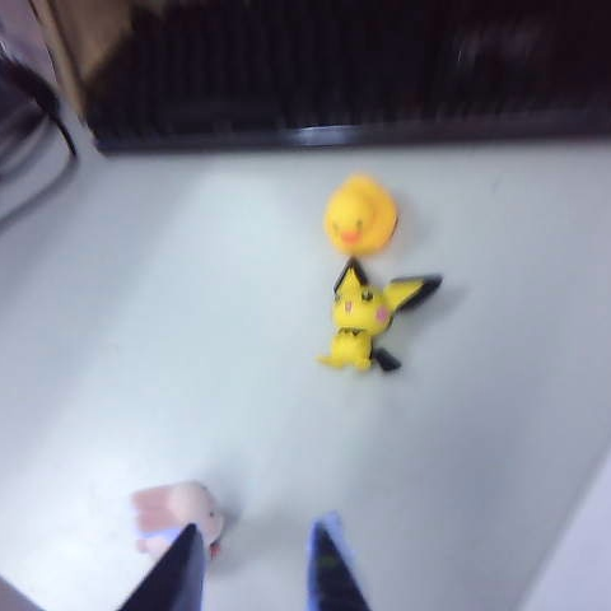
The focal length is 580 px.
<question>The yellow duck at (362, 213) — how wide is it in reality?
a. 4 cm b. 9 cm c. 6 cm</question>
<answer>a</answer>
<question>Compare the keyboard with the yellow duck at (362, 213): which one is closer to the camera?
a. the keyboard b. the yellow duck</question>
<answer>b</answer>
